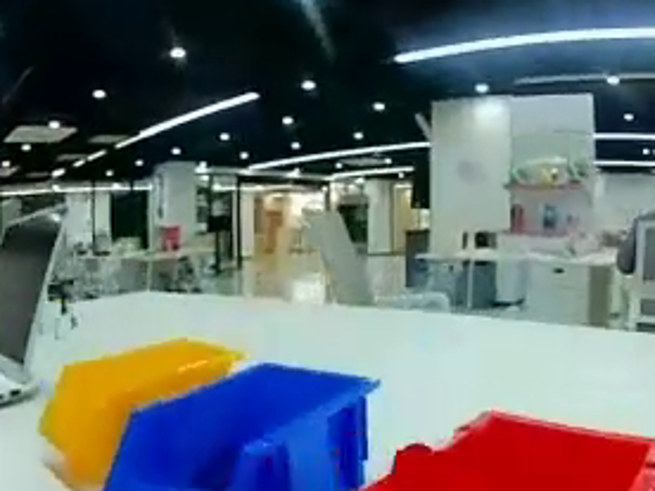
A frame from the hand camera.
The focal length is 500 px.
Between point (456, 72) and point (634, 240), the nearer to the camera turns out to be point (634, 240).
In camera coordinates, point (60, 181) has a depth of 5.36 m.
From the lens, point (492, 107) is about 4.63 m away.
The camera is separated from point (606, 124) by 4.81 m.
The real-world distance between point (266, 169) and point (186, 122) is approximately 1.11 m.
